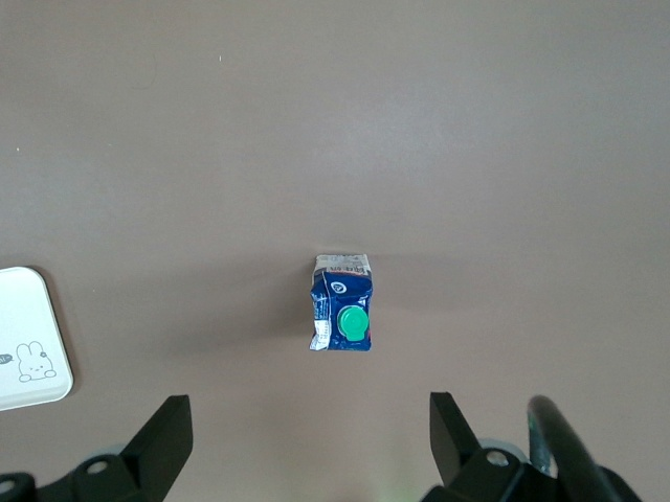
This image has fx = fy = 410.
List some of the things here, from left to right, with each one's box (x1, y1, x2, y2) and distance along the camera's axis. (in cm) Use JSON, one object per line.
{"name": "white plastic tray", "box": [0, 268, 73, 410], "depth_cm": 63.5}
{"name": "blue milk carton", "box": [310, 254, 373, 351], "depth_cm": 43.2}

